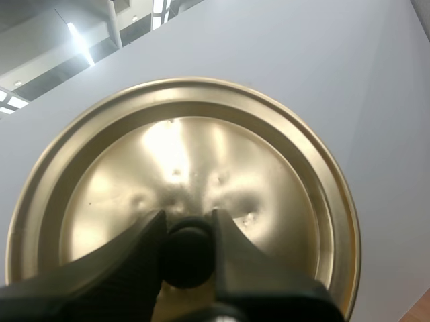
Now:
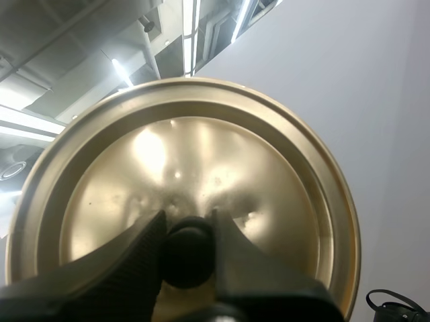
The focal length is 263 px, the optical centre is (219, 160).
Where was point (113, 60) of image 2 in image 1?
[70, 25]
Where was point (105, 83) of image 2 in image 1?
[60, 51]
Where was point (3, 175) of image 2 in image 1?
out of view
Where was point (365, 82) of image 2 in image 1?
[334, 74]
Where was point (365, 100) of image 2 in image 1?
[332, 93]
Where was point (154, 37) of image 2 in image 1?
[120, 10]
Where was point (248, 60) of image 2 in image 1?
[214, 28]
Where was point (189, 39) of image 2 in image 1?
[159, 17]
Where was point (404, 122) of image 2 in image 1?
[367, 122]
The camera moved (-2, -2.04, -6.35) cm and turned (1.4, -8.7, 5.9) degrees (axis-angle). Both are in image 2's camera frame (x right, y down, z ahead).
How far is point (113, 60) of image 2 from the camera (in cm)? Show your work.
Same point in image 1: (70, 25)
Lens distortion: small
With the camera's turn undone = (70, 25) rotated by (-1.4, 8.7, -5.9) degrees = (109, 55)
Disparity in y = 55 − 60 = -5 px, too small to triangulate
Depth ≈ 270.2 cm
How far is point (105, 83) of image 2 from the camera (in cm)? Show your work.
Same point in image 1: (60, 51)
Lens distortion: small
With the camera's turn undone = (60, 51) rotated by (-1.4, 8.7, -5.9) degrees = (102, 80)
Disparity in x = 102 − 105 = -3 px, too small to triangulate
Depth ≈ 295.2 cm
